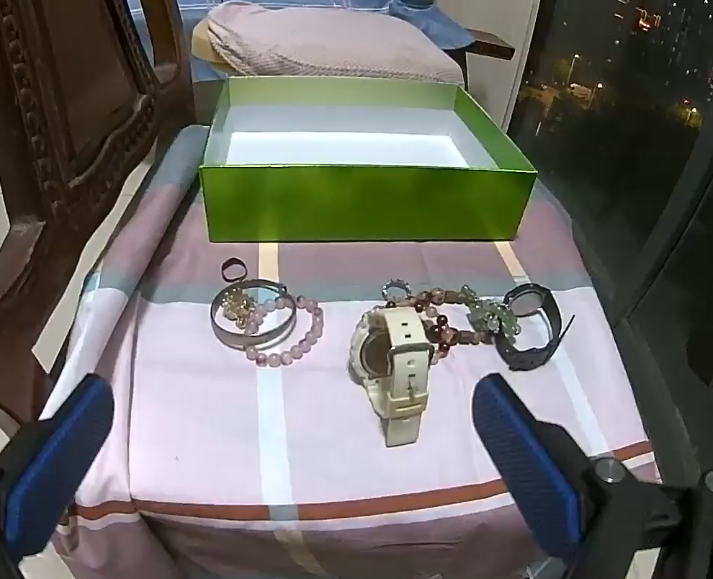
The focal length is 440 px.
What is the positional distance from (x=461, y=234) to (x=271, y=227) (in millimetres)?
164

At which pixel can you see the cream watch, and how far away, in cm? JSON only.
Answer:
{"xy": [396, 369], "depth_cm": 22.3}

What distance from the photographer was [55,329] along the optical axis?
216mm

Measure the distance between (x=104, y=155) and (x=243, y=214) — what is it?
0.12m

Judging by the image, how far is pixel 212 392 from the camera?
0.25m

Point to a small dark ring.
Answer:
(234, 268)

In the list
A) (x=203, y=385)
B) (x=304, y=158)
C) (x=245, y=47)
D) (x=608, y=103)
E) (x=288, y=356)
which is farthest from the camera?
(x=608, y=103)

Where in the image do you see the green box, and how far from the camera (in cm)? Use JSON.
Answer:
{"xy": [366, 207], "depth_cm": 34.3}

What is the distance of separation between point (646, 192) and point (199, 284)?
936 millimetres

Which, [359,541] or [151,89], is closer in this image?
[359,541]

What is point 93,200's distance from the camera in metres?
0.24

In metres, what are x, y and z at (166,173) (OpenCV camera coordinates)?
(-0.164, -0.100, 0.351)

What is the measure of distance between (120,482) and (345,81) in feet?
1.45

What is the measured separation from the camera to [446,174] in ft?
1.08

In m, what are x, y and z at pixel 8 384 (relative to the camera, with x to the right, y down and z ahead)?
(-0.164, 0.051, 0.161)

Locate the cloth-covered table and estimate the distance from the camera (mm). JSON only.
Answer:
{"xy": [277, 441], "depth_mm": 237}

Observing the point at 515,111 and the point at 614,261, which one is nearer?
the point at 614,261

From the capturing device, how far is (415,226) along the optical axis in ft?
1.20

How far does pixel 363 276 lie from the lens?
341 millimetres

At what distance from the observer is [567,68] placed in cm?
105.1

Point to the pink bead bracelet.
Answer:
(291, 330)

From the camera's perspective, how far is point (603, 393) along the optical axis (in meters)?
0.28
